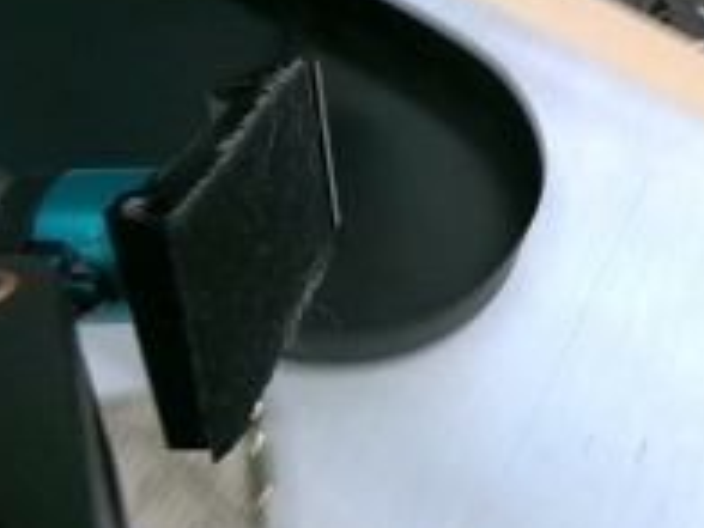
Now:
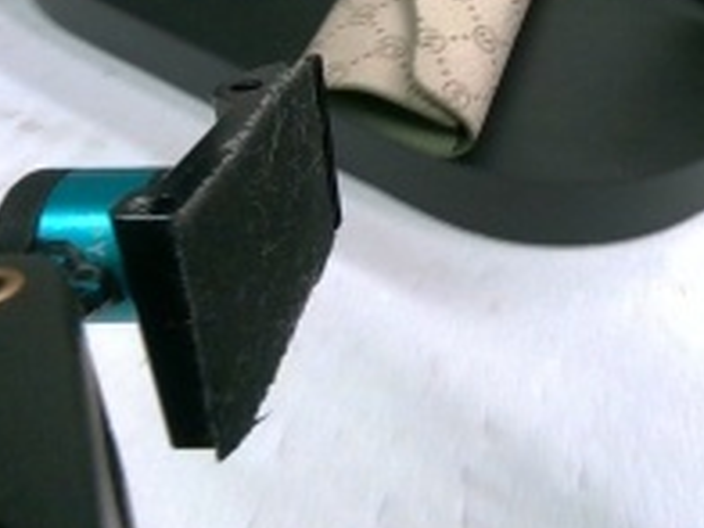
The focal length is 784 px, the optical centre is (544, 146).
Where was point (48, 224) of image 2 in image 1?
on the gripper
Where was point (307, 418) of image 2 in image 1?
hidden
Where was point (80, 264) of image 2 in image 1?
on the gripper
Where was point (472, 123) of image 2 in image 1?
hidden
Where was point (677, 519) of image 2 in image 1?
out of view
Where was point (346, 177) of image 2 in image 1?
hidden
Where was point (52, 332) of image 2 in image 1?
on the gripper
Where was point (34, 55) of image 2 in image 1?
out of view
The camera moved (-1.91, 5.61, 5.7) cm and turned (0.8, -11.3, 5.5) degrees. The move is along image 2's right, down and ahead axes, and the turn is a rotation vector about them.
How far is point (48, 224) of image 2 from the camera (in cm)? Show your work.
In image 1: it moves with the camera, so can't triangulate
Depth ≈ 8.1 cm
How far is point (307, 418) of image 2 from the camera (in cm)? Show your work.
In image 1: hidden, so can't triangulate
Depth ≈ 18.4 cm
